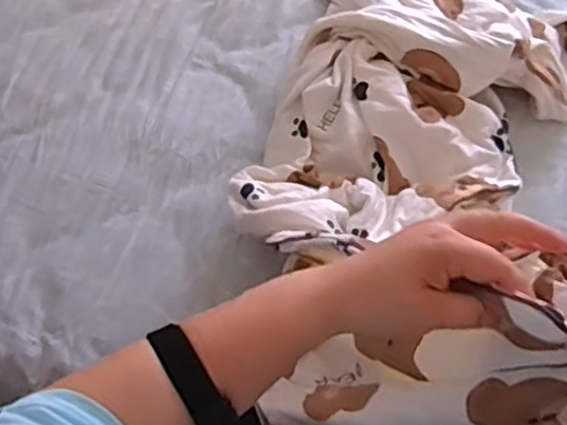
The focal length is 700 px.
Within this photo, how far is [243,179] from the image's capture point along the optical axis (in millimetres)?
989

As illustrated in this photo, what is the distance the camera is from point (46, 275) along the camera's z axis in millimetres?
1020

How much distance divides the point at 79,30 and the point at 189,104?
26.7 cm

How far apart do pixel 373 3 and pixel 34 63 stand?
0.59 metres

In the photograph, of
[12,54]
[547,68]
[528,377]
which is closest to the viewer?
[528,377]

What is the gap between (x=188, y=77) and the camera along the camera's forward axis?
3.862 feet

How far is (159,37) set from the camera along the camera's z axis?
1219mm

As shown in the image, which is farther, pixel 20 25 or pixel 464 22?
pixel 20 25

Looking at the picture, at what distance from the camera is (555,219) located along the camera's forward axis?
1056mm

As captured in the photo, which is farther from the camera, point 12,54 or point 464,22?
point 12,54

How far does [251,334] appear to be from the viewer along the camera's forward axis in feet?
1.44

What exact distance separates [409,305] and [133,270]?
0.65 metres

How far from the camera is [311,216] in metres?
0.92

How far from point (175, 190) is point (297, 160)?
207 mm

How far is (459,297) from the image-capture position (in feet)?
1.44

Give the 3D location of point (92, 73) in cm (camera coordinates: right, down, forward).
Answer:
(-33.4, -24.3, 118.6)

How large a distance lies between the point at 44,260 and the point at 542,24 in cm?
87.1

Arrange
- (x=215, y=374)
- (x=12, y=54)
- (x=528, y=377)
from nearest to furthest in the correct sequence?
(x=215, y=374), (x=528, y=377), (x=12, y=54)

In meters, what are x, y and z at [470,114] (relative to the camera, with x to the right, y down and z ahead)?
(0.268, -0.144, 1.030)

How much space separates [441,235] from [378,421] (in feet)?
0.86

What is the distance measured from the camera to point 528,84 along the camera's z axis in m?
1.09

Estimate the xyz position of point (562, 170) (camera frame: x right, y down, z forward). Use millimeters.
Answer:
(418, -66, 1089)

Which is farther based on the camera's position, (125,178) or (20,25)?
(20,25)
